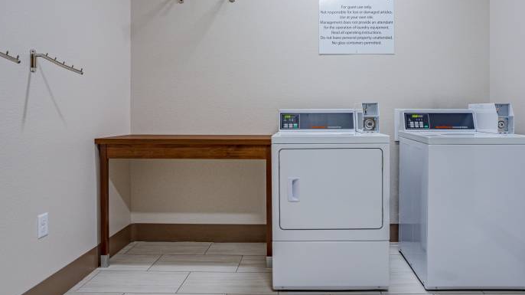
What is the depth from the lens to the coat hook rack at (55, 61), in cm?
183.1
